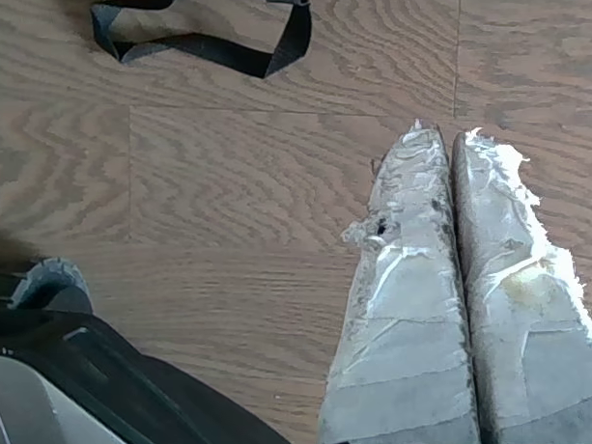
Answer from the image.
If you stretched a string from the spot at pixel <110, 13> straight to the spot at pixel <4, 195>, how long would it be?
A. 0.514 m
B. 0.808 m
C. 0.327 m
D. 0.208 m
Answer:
D.
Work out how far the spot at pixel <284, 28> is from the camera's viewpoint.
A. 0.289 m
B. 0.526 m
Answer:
B.
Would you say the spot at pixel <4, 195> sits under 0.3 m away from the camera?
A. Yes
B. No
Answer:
B.
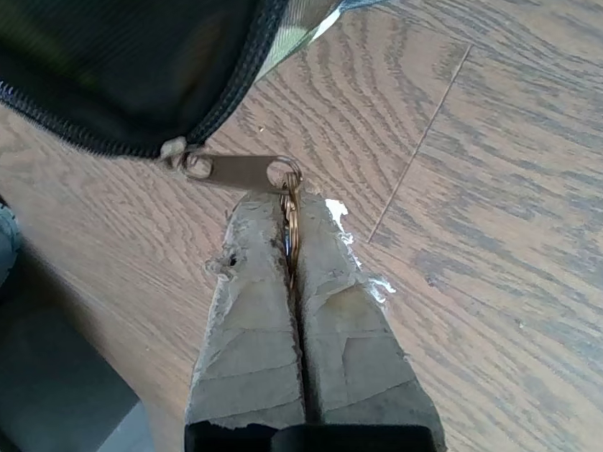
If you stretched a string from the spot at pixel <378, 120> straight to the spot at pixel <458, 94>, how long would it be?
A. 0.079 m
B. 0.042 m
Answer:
B.
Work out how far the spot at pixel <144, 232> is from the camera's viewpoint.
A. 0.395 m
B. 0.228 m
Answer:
A.
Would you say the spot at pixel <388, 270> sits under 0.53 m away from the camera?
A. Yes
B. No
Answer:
A.
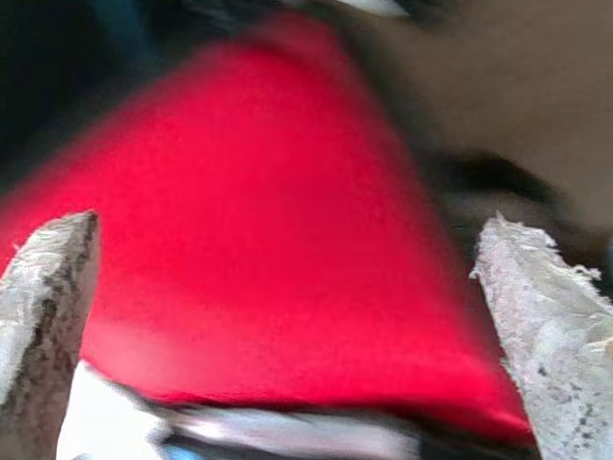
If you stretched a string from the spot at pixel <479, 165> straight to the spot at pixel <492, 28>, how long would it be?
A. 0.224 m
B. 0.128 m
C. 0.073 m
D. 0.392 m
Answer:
C.
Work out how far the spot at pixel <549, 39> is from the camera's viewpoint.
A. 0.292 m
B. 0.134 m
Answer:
A.
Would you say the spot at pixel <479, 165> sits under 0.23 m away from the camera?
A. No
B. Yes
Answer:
A.
